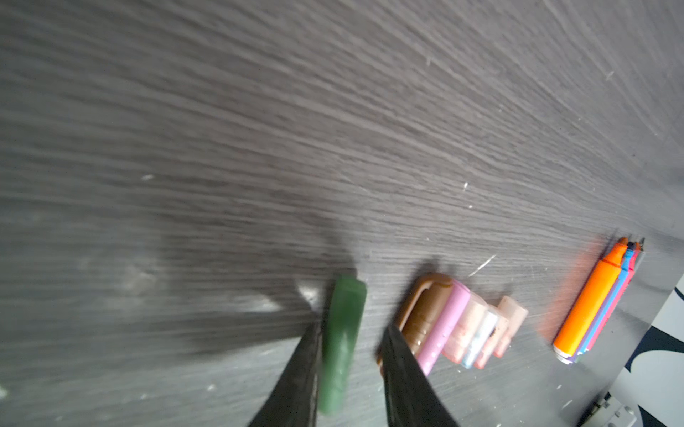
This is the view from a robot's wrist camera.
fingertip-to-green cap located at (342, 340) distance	3 mm.
